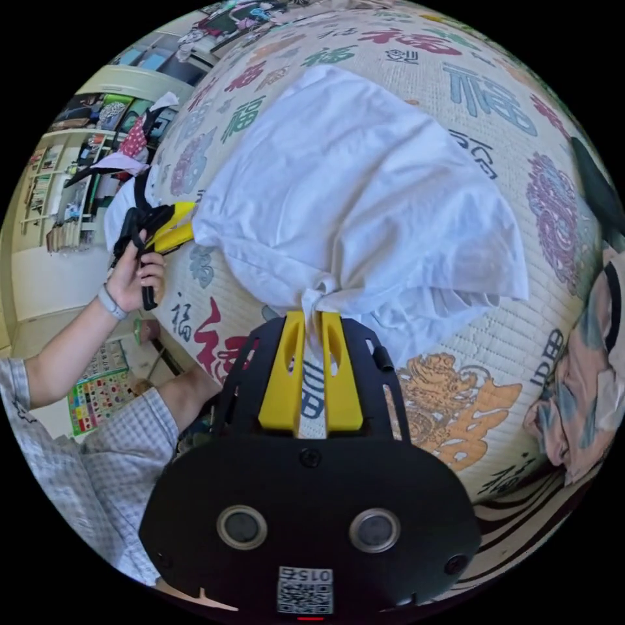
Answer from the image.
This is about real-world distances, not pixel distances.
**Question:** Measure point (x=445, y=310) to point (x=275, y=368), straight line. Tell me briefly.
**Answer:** The straight-line distance between point (x=445, y=310) and point (x=275, y=368) is 13.0 cm.

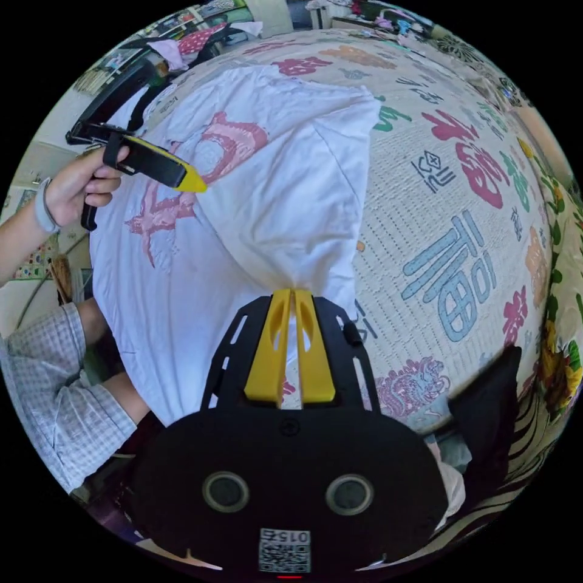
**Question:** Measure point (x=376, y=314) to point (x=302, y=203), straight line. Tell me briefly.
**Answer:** The straight-line distance between point (x=376, y=314) and point (x=302, y=203) is 13.0 cm.

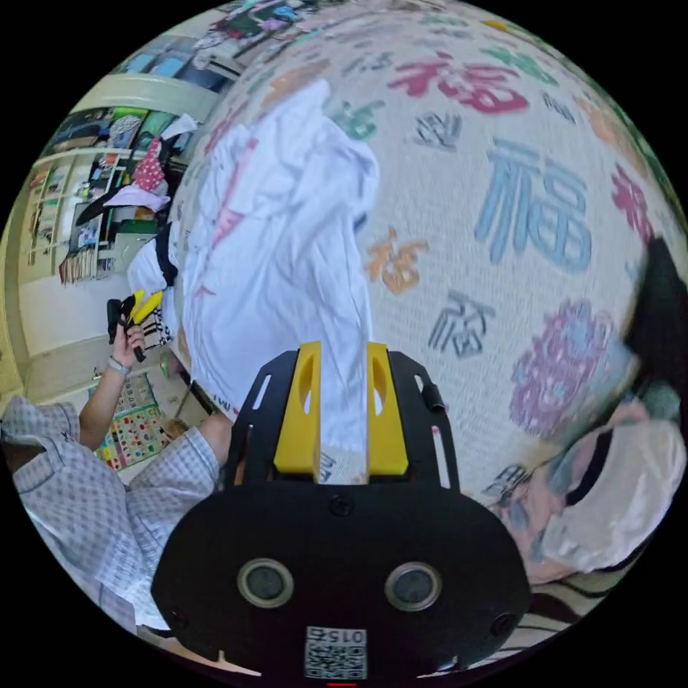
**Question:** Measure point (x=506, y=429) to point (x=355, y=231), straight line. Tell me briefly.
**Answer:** The straight-line distance between point (x=506, y=429) and point (x=355, y=231) is 26.0 cm.

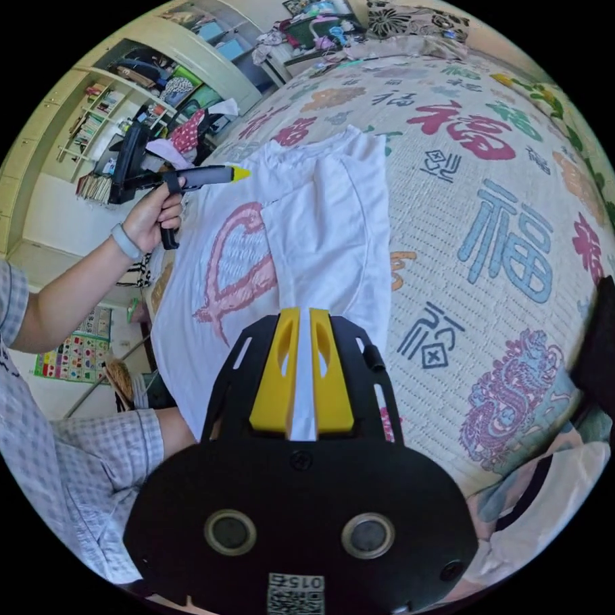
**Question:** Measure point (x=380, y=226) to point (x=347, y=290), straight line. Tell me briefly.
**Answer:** The straight-line distance between point (x=380, y=226) and point (x=347, y=290) is 8.4 cm.

